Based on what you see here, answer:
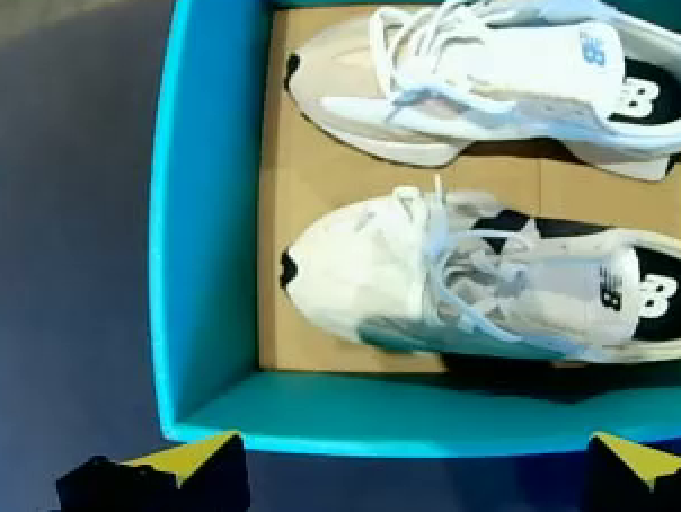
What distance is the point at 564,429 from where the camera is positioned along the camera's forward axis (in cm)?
19.9

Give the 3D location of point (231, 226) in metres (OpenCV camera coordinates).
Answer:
(-0.071, -0.019, 0.300)

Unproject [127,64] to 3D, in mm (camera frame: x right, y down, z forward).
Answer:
(-201, -173, 381)

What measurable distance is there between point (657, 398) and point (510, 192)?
0.175 metres

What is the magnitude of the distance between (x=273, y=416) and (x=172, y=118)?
0.160 meters

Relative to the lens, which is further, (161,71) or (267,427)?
(161,71)

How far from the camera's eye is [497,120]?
9.87 inches

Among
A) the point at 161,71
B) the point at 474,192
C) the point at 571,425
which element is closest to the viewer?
the point at 571,425

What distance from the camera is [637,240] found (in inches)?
9.01

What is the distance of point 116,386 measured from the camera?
1.235 ft

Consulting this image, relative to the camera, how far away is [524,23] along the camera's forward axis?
0.242 meters

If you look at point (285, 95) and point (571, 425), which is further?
point (285, 95)

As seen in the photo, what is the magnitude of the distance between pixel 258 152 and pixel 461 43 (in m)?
0.168

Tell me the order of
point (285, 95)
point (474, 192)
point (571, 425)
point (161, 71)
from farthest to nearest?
point (161, 71)
point (285, 95)
point (474, 192)
point (571, 425)

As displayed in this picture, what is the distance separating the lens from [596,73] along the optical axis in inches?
8.53

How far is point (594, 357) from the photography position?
0.221 meters

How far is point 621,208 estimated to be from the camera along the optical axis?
308 millimetres

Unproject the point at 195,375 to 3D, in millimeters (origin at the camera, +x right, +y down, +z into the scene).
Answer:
(-81, 64, 245)

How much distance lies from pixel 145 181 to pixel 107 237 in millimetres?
60

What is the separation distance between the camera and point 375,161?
0.337 metres

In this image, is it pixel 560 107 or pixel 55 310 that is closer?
pixel 560 107

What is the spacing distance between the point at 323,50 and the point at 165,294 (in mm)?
171

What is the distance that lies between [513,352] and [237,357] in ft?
0.577
